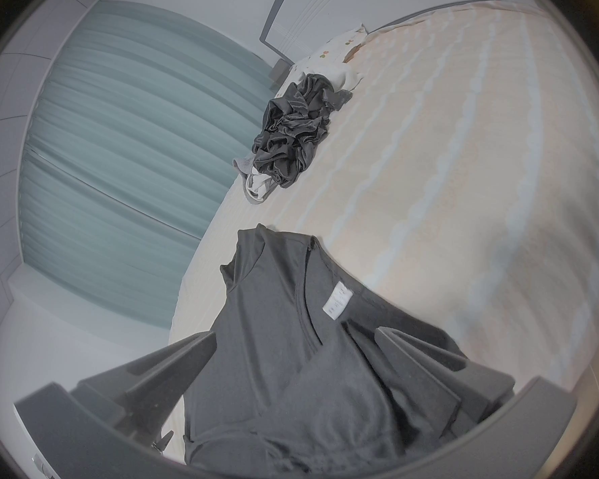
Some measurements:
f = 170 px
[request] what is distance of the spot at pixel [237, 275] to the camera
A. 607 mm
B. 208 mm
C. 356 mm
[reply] C.
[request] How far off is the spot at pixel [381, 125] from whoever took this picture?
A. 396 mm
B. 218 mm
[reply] B.
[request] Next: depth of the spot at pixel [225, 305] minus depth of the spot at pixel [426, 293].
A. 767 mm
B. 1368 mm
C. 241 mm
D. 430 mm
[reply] C.
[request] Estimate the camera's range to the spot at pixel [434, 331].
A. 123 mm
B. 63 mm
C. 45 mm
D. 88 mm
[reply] D.
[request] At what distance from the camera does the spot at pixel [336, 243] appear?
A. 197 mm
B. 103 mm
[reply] A.
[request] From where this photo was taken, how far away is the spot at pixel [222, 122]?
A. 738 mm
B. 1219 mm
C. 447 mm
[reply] B.
